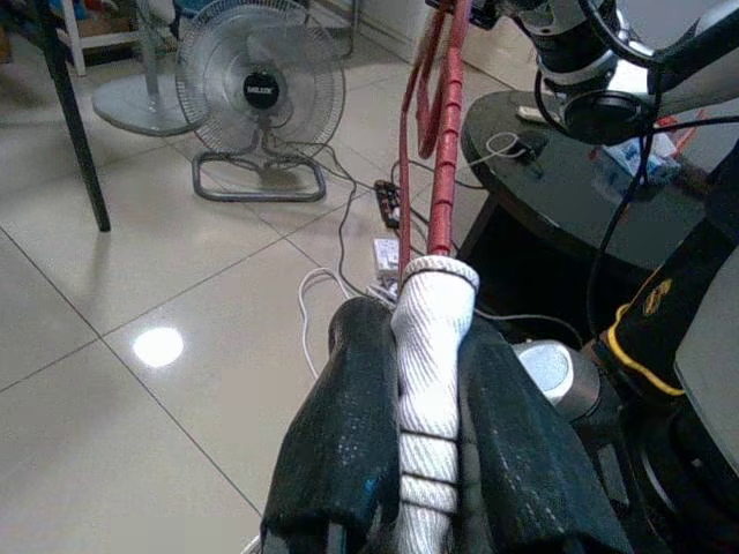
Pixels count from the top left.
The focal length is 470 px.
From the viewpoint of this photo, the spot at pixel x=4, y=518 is 796 mm away.
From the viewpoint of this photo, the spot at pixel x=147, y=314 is 1083 mm away.
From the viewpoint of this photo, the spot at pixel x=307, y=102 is 1342 mm away.
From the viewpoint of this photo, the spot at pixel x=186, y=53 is 1190 mm away.
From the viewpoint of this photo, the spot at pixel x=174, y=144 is 1480 mm away.
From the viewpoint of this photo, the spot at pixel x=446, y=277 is 84 mm away.
